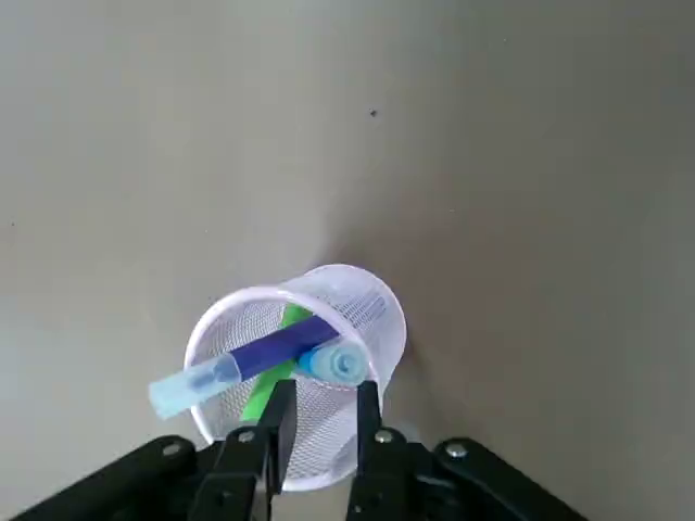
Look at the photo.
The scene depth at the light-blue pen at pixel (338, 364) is 18.7 cm.
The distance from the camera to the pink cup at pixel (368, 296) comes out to 22.1 cm.
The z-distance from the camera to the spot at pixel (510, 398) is 24.7 cm.
